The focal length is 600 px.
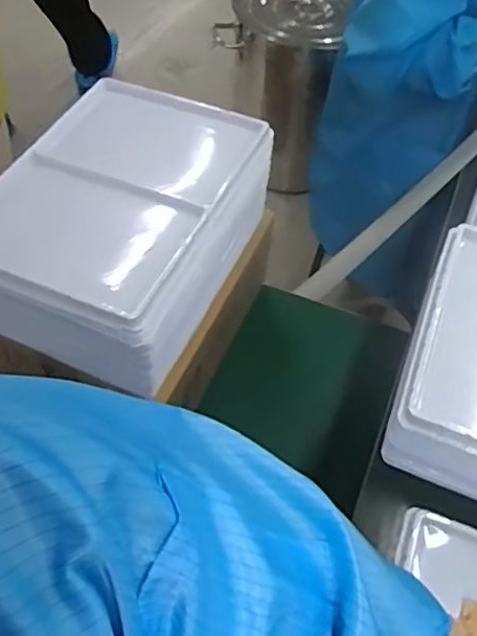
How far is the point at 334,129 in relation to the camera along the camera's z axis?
103.1 cm

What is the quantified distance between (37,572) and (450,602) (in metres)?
0.466

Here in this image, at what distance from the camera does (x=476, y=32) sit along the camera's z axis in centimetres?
81.5

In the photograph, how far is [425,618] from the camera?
312 mm

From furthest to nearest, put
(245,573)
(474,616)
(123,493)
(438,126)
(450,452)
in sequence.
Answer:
(438,126)
(450,452)
(474,616)
(245,573)
(123,493)

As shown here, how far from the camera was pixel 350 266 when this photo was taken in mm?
1017

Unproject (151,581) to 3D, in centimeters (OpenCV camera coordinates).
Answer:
(-3.1, 9.3, 22.1)

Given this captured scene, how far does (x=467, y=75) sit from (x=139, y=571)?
2.723 feet

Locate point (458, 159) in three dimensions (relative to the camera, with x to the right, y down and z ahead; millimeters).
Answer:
(331, -239, 890)

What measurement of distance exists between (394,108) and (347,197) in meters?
0.234

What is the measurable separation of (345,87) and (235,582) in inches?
33.56

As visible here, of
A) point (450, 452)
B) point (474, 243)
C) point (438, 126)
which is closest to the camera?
point (450, 452)

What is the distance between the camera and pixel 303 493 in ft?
1.048

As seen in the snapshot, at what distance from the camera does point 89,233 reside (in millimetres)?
654

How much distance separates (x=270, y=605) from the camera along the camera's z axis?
0.262 metres

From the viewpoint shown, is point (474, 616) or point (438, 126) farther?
point (438, 126)

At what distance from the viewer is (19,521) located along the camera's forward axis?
0.182 m

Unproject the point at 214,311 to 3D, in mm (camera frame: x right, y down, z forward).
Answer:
(-29, -9, 750)

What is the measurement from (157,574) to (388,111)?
0.870m

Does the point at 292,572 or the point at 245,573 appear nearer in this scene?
the point at 245,573

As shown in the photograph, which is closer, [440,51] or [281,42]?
[440,51]

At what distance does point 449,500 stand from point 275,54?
4.410 feet

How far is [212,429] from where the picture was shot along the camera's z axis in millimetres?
324
